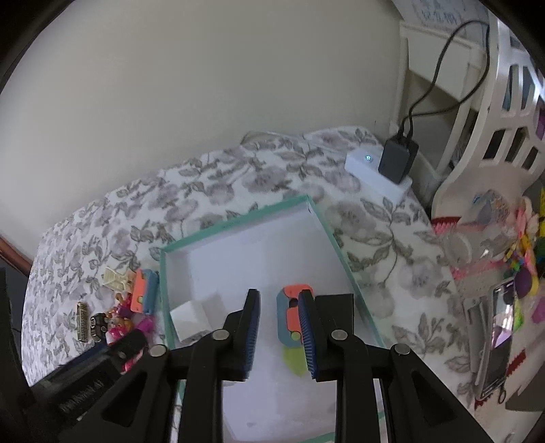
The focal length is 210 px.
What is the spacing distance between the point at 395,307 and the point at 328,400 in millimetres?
138

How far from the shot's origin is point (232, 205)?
1.109 feet

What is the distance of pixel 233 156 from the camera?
1.327 feet

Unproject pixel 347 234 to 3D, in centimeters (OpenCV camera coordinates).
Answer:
(10.0, -0.8, 28.1)

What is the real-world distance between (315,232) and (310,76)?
0.33m

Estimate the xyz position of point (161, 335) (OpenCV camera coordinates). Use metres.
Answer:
(-0.163, 0.136, 0.244)

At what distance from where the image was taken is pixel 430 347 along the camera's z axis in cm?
18.3

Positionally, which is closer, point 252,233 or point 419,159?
point 252,233

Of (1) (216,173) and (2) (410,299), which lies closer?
(2) (410,299)

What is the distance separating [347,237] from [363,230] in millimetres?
27

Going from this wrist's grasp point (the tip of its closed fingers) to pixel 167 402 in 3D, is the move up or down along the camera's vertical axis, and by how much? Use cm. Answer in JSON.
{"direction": "down", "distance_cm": 1.6}

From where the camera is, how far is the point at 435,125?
40.5cm

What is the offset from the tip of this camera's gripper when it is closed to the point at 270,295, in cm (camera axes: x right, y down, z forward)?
(-0.8, 3.2, 12.3)

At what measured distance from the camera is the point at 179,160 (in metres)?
0.46

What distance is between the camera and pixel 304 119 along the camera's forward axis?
42.1 centimetres

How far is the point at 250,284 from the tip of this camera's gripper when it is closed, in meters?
0.14

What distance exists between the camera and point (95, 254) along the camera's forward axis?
34.3cm

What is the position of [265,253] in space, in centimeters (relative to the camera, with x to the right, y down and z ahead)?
(-1.5, 1.8, 28.3)

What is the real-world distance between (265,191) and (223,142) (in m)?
0.21

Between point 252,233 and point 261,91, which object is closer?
point 252,233

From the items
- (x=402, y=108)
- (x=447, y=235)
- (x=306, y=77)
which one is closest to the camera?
(x=447, y=235)

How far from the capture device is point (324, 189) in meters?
0.33

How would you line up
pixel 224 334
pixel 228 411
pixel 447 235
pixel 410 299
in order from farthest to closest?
pixel 447 235 → pixel 410 299 → pixel 228 411 → pixel 224 334

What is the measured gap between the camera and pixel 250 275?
270mm

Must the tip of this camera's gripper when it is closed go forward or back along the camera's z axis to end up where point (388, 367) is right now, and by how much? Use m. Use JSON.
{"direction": "back", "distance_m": 0.071}

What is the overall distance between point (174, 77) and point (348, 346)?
488 millimetres

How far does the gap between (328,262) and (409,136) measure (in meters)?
0.21
